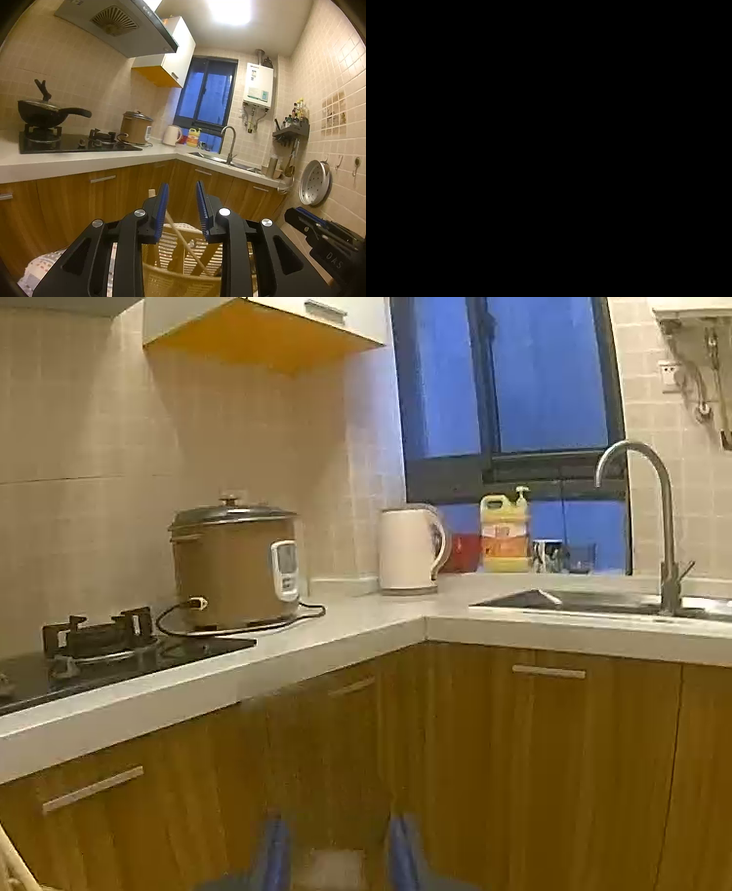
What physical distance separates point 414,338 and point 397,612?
114.1 centimetres

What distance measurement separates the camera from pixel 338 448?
169.8 cm

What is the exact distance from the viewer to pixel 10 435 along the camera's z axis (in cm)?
106.4

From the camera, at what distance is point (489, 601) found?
1.398m

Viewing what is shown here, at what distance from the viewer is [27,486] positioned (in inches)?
43.40

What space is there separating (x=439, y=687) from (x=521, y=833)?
348 mm

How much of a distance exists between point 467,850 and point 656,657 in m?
0.592

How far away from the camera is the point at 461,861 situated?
1.214 meters

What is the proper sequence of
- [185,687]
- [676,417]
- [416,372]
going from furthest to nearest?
[416,372] > [676,417] > [185,687]

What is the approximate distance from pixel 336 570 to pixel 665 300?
118.4cm

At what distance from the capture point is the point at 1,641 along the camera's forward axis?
3.436 feet

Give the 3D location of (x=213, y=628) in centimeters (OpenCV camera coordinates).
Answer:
(-29.8, 6.4, 115.1)

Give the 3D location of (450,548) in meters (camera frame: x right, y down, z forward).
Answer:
(0.249, -0.141, 1.774)

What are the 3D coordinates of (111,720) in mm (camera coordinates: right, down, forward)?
(-293, 139, 636)

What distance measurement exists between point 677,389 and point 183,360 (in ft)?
4.185

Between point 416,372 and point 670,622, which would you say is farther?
point 416,372

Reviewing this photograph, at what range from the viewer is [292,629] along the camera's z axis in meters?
1.085

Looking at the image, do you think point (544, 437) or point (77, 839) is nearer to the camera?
point (77, 839)

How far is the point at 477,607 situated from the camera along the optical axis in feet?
4.184

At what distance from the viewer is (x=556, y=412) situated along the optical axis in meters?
1.661

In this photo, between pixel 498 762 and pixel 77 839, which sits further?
pixel 498 762

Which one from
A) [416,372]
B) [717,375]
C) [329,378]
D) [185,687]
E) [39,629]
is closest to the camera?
[185,687]

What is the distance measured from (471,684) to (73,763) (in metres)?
0.776
